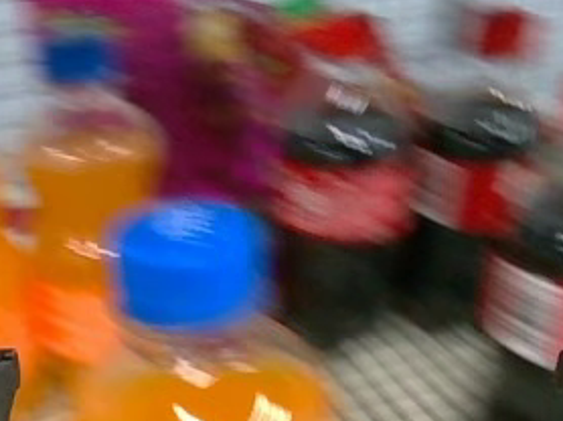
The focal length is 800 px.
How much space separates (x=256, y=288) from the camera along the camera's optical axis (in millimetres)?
162

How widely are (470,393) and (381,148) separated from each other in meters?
0.12

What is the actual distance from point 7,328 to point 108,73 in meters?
0.11

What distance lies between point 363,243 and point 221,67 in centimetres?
12.2

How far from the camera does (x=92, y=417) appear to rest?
0.526ft

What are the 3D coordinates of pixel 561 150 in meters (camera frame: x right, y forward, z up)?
(0.094, 0.282, 0.019)

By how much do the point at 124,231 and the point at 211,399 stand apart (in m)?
0.04

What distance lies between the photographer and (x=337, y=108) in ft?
1.17

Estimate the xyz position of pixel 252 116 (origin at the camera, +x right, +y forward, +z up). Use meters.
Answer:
(-0.015, 0.401, 0.045)

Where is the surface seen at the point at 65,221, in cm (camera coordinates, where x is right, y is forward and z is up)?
(-8.7, 31.8, -0.4)

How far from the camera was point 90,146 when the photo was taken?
0.31 metres

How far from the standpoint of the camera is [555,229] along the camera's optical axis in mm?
276

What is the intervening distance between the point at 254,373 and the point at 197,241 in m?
0.03

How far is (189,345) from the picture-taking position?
0.16 meters

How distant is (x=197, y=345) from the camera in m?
0.16

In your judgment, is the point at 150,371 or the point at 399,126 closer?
the point at 150,371

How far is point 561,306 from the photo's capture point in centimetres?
27.7

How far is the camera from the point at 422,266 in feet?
1.34

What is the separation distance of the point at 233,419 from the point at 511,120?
0.863 feet
